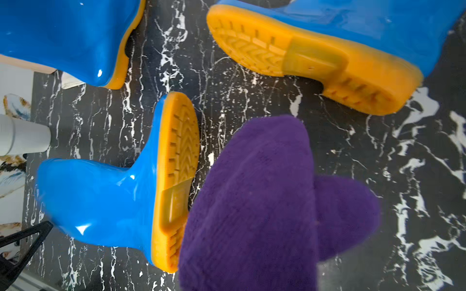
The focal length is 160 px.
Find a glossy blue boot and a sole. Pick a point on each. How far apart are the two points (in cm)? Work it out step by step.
Glossy blue boot: pixel (364, 45), depth ≈ 14.2 cm
Sole: pixel (369, 80), depth ≈ 14.6 cm
Offset in the image plane ≈ 2.8 cm
Depth offset = 14.6 − 14.2 = 0.4 cm
Distance = √(offset in the image plane² + depth offset²) = √(2.8² + 0.4²) = 2.8 cm
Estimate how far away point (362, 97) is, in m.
0.168
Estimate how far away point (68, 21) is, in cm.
24.9
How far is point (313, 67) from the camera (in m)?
0.176
